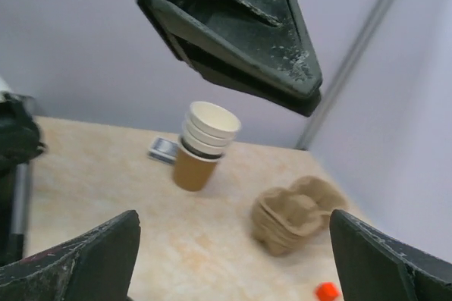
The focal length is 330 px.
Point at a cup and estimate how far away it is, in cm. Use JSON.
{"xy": [193, 170], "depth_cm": 57.2}
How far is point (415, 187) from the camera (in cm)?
74.8
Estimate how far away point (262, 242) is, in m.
0.582
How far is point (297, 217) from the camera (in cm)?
58.7
